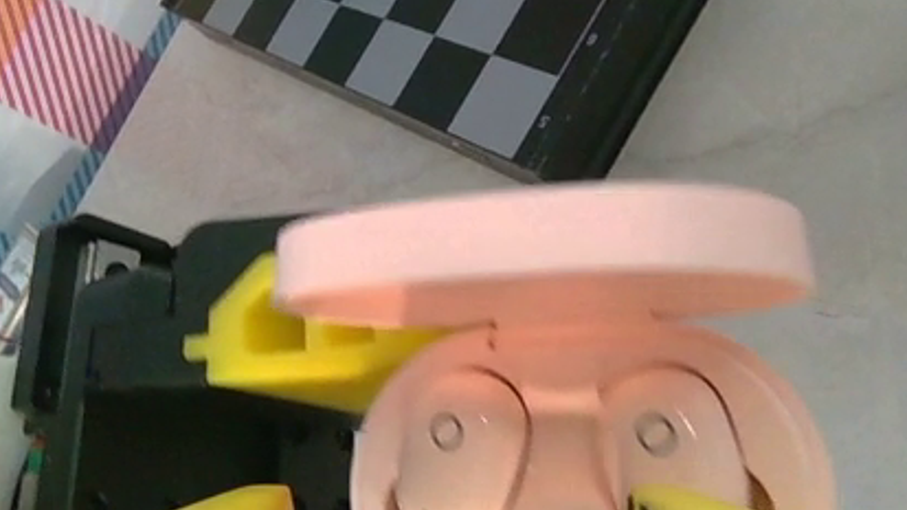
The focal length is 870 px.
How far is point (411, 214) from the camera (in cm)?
8.3
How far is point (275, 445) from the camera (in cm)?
16.3
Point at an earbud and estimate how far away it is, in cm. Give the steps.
Position in the image: (466, 423)
Edge pixels: (402, 450), (522, 469)
Span in the image = sqrt((522 - 402)^2 + (469 - 450)^2) = 121 px
Real span: about 1.6 cm
Depth = focal length * real span / span in the image = 870 * 1.6 / 121 = 11.5 cm
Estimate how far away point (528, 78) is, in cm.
36.8
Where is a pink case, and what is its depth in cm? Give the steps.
Position in the image: (569, 394)
Edge pixels: (355, 455), (805, 408)
Span in the image = sqrt((805 - 355)^2 + (455 - 408)^2) = 452 px
Real span: about 5.6 cm
Depth = focal length * real span / span in the image = 870 * 5.6 / 452 = 10.8 cm
